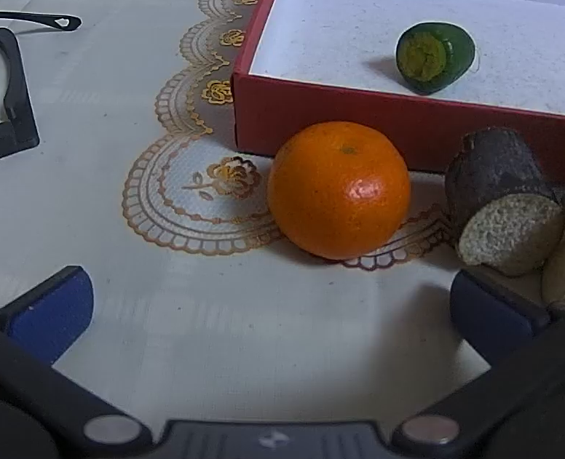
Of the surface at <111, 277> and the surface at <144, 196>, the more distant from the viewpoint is the surface at <144, 196>.
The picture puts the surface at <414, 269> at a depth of 16.3 cm.
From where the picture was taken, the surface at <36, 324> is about 10.8 cm away.
